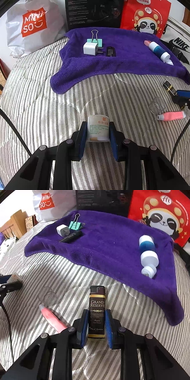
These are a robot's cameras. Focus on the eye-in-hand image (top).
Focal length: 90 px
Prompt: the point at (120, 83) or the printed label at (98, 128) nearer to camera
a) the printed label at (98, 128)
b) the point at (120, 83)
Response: a

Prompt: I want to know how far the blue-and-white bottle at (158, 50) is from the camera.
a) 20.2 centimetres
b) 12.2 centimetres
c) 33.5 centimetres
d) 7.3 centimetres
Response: a

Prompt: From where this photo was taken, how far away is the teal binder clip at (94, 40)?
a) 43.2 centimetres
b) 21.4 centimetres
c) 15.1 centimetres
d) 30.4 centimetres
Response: b

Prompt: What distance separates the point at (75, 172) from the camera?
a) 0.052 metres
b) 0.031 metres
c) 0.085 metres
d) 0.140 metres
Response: c

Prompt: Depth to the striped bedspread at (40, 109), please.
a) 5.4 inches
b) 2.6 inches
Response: a

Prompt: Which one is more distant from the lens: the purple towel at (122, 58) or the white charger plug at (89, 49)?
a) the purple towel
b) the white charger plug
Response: b

